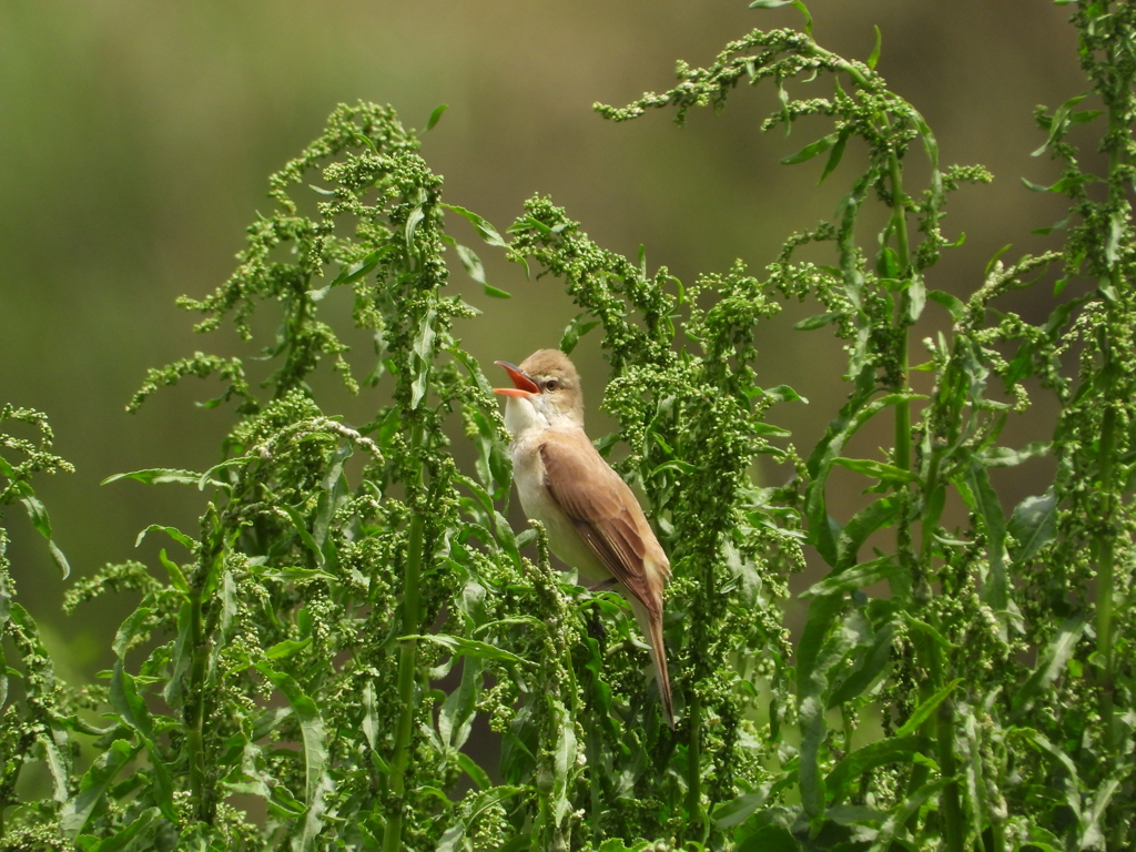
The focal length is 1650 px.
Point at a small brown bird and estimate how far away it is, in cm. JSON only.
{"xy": [584, 495], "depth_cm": 68.6}
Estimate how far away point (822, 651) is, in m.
0.418
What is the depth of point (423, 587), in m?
0.452
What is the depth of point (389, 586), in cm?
45.3
